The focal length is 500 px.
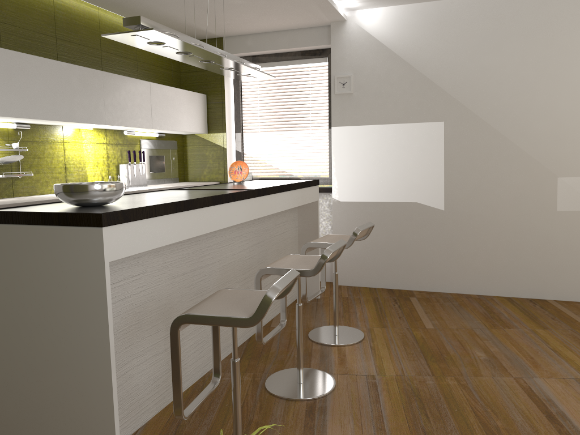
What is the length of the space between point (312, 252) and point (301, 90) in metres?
1.86

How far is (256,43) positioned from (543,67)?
2.82m

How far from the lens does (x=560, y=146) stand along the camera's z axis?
4.43 meters

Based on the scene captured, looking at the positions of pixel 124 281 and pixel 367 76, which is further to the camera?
pixel 367 76

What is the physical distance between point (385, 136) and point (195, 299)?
276cm

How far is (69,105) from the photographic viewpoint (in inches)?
147

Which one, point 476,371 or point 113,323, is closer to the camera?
point 113,323

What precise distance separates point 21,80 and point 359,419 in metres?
2.98

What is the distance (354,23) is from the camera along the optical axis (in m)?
4.91

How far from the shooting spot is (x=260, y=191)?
3375 millimetres

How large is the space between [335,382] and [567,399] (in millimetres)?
1265

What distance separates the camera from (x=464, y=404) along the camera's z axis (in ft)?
8.85

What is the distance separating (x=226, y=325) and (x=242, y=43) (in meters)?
4.23

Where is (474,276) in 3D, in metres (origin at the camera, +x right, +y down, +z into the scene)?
(1.77, 0.56, 4.80)

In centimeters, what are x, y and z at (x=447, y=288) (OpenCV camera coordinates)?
(154, 69, 491)

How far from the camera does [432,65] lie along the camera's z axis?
4714 mm

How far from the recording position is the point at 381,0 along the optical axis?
4.61m

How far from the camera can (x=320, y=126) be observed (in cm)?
546

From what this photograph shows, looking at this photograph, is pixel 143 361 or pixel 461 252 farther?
pixel 461 252

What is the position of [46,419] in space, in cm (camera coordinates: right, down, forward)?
(-105, 87, 216)

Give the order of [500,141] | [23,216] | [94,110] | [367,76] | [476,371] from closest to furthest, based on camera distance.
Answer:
[23,216] < [476,371] < [94,110] < [500,141] < [367,76]

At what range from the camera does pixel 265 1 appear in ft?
14.1

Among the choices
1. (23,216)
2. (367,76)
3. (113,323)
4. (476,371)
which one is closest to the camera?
(23,216)
